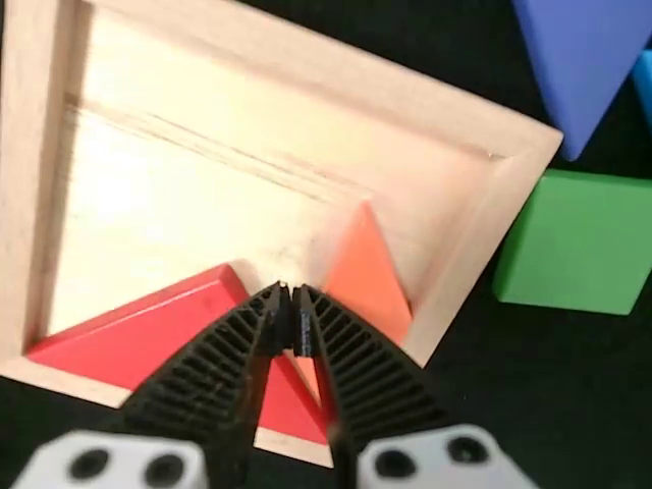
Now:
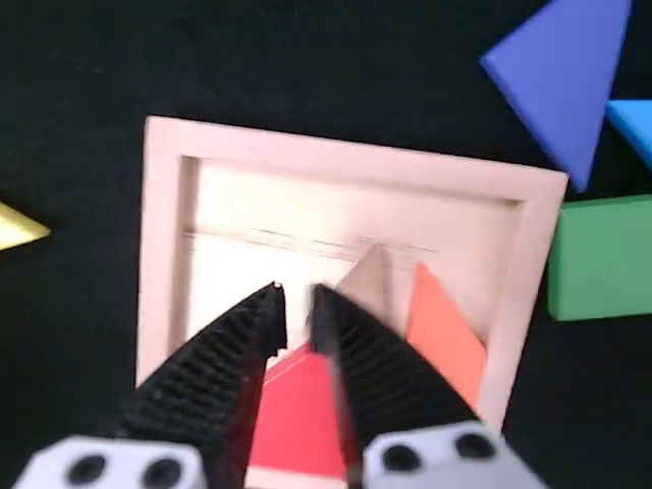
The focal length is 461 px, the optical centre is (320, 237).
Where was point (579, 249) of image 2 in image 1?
[547, 226]
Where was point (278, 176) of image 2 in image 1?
[200, 52]
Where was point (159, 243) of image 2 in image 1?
[27, 110]
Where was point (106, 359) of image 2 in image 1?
out of view
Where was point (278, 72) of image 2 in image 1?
out of view
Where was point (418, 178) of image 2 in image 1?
[381, 98]
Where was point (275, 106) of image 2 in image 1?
out of view
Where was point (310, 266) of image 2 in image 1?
[226, 180]
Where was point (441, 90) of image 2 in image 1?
out of view
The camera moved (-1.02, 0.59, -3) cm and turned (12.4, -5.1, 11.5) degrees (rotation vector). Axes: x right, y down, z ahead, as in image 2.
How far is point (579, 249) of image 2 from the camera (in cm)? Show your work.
Same point in image 1: (547, 226)
Lens distortion: small
Without the rotation = (547, 226) rotated by (-12.4, 5.1, -11.5) degrees = (605, 276)
Parallax in y = 276 - 249 = 27 px
Pixels from centre = 276 - 237 = 39 px
Depth = (focal length * move down - pixels from centre * move ahead) / parallax = (461 * 0.59 - 39 * (-3)) / 27 = (271.99 - (-117)) / 27 = 388.99 / 27 = 14.4 cm
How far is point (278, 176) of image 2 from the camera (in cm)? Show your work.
Same point in image 1: (200, 52)
Lens distortion: small
Without the rotation = (200, 52) rotated by (-12.4, 5.1, -11.5) degrees = (226, 183)
Parallax in x = 226 - 278 = -52 px
Pixels from centre = 226 - 320 = -94 px
Depth = (focal length * move right - pixels from centre * move ahead) / parallax = (461 * (-1.02) - (-94) * (-3)) / (-52) = (-470.22 - 282) / (-52) = -752.22 / (-52) = 14.5 cm
